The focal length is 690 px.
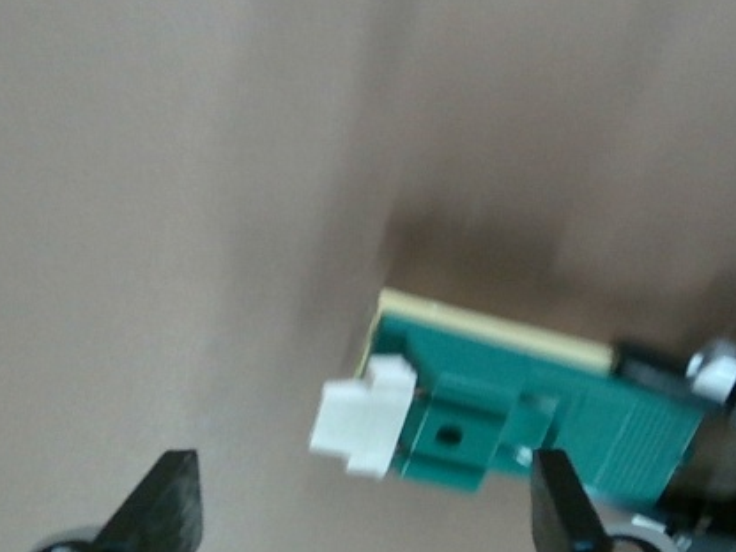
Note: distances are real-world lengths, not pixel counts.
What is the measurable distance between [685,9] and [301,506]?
9.42 inches

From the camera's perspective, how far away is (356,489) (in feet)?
0.95

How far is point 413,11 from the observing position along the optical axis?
213mm

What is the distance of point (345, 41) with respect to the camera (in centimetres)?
21.8

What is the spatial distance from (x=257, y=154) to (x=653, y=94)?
135 mm

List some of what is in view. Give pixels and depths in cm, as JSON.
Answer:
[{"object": "switch", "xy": [512, 418], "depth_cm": 23.4}]

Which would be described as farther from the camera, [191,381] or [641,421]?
[191,381]

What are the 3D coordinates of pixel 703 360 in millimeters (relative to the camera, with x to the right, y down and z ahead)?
(119, 30, 238)

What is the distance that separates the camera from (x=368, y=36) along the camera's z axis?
0.712 ft

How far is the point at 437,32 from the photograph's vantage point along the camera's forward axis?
0.22 meters

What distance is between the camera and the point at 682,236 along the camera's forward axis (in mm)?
240

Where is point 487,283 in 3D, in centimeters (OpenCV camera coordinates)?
(4.4, 0.3, 25.0)

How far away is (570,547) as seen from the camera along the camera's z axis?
0.385 feet

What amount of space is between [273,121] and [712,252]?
16.4 centimetres

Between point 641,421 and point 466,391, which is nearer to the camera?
point 466,391

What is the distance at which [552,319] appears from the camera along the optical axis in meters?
0.26

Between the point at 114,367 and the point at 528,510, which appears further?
the point at 528,510

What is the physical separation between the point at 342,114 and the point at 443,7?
4.8cm
